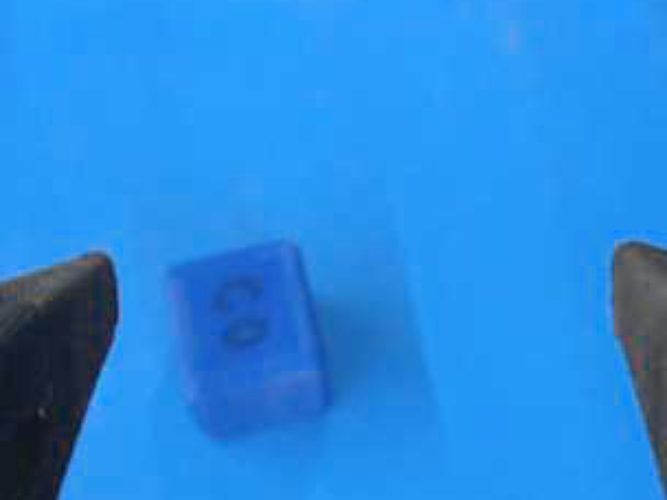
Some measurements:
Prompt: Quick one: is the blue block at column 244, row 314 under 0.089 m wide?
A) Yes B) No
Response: A) Yes

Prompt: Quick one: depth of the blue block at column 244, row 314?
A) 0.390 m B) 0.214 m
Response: A) 0.390 m

